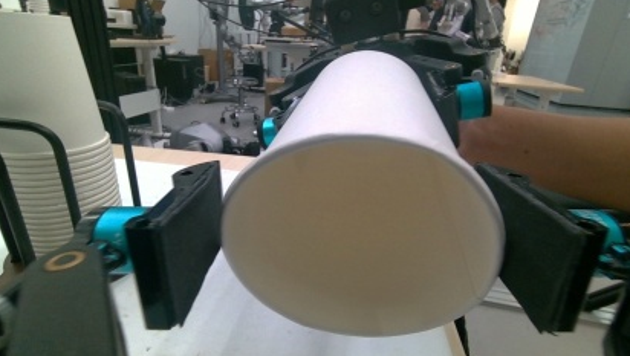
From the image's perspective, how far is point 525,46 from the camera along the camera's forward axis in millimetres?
3616

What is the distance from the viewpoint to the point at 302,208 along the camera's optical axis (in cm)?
8.9

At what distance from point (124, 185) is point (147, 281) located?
421 millimetres

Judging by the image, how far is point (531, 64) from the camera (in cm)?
353.3

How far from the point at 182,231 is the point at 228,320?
0.191 metres

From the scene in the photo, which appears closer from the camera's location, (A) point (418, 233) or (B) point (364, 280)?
(A) point (418, 233)

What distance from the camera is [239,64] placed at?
14.001 ft

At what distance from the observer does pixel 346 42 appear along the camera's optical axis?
0.634ft

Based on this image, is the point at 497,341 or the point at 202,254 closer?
the point at 202,254

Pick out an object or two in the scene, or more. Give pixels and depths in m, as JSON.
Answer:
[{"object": "cup", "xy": [366, 217], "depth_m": 0.083}]

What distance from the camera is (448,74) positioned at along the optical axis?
5.54 inches

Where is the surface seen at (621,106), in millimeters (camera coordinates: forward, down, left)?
(3193, -696, -2972)

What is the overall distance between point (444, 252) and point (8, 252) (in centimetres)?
34.9

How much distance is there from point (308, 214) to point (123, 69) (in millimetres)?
3016

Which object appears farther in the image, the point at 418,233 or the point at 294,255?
the point at 294,255

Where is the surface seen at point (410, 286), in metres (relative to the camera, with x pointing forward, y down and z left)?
(0.101, 0.033, -0.029)

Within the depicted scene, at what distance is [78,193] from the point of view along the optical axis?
24.4 cm

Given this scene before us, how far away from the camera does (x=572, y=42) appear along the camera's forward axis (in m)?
3.040
